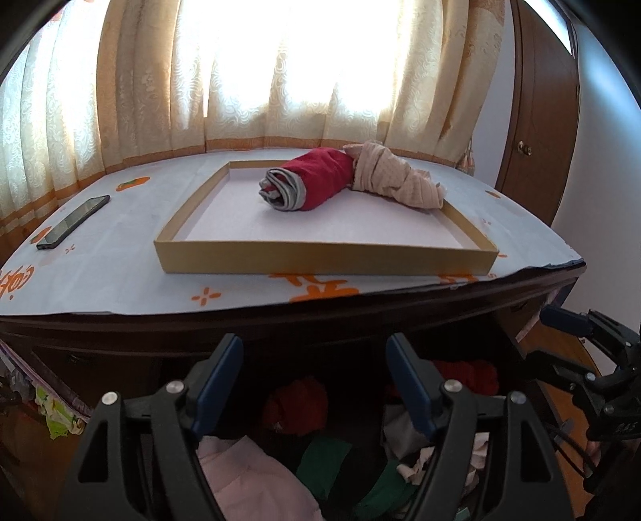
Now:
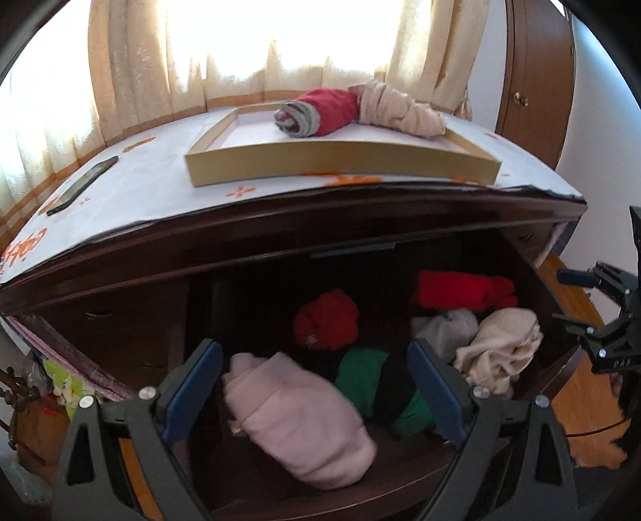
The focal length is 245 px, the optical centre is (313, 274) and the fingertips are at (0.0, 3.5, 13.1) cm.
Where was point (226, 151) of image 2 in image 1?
[193, 244]
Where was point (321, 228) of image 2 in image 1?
[287, 337]
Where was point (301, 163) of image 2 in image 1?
[274, 263]
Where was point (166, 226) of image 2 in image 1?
[133, 322]
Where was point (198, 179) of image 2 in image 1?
[168, 266]
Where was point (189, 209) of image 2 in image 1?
[154, 309]
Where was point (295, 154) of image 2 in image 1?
[268, 254]
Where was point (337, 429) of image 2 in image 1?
[291, 514]
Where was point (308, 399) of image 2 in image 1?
[267, 486]
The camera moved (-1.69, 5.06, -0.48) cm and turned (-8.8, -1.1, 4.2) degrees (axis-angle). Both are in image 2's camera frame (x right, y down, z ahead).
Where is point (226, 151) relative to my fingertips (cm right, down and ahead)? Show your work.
Match in image 1: (193, 244)
Lens distortion: too large to triangulate
Depth by eye: about 15.1 cm
Right of the camera: about -6.3 cm
Down from the camera: about -8.7 cm
From the fingertips = (right, down, depth) - fingertips = (-6.3, -8.7, 15.1) - (0.0, 3.5, 13.1) = (-6.3, -12.2, 2.0) cm
Between the fingers? no
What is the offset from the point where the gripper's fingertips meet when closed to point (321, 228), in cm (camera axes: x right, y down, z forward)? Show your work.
Match in image 1: (287, 337)
Lens distortion: small
Corrected for the turn = (287, 337) rotated by (8.8, 1.1, -4.2) degrees = (296, 300)
Shift in y = 300 - 228 = 72 px
Pixels from centre = 300 - 274 = 26 px
Depth = (focal length * move down - pixels from centre * move ahead) / shift = (245 * 5.06 - 26 * (-0.48)) / 72 = (1239.7 - (-12.48)) / 72 = 1252.18 / 72 = 17.4 cm
Right of the camera = (x - centre x) * depth / focal length = (321 - 313) * 17.4 / 245 = 0.6 cm
Down from the camera = (y - centre y) * depth / focal length = (228 - 274) * 17.4 / 245 = -3.3 cm
From the fingertips = (right, down, depth) - fingertips = (0.6, -3.3, 17.4) - (0.0, 3.5, 13.1) = (0.6, -6.8, 4.3) cm
Between the fingers? no
